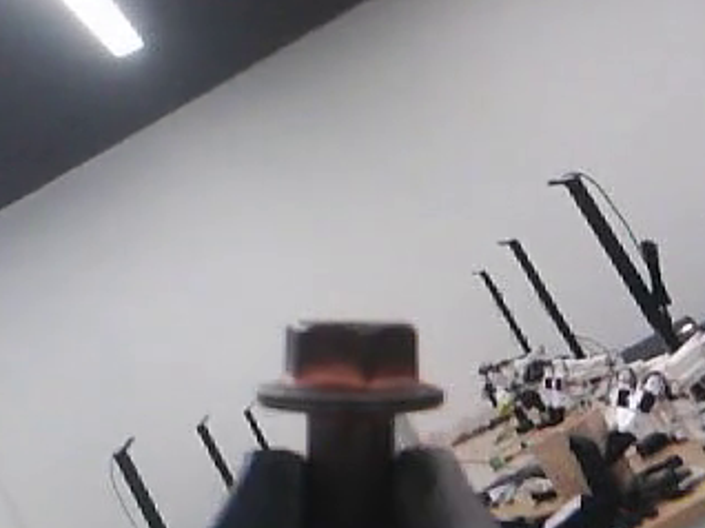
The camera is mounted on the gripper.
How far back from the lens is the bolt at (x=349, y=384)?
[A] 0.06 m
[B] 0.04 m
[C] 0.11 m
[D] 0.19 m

C

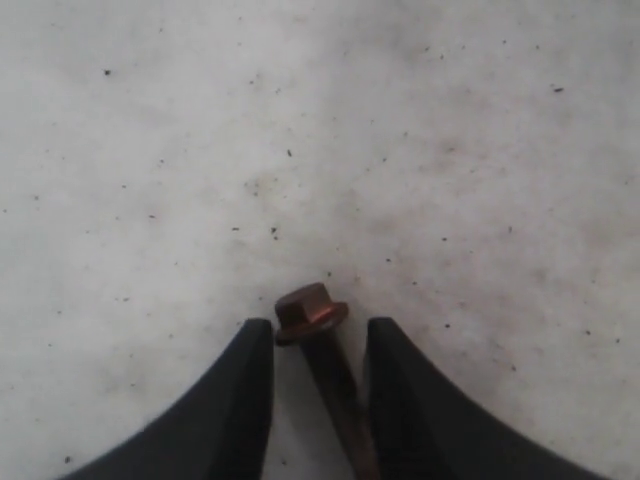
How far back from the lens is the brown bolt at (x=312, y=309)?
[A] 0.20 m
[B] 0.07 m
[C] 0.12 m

C

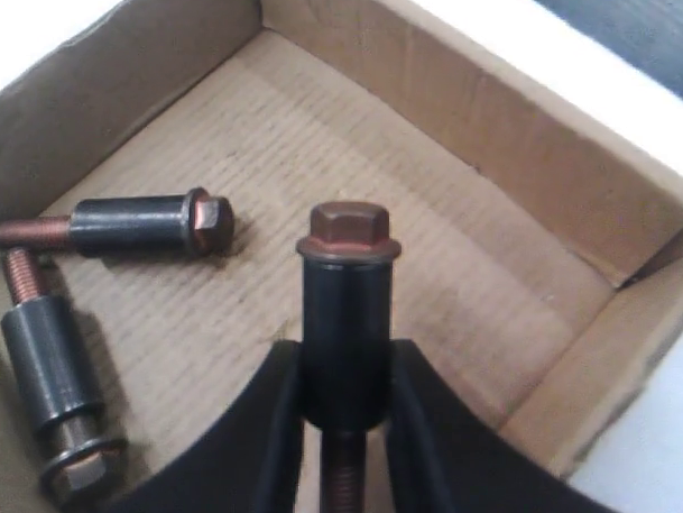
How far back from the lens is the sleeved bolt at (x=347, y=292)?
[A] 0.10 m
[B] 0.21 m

A

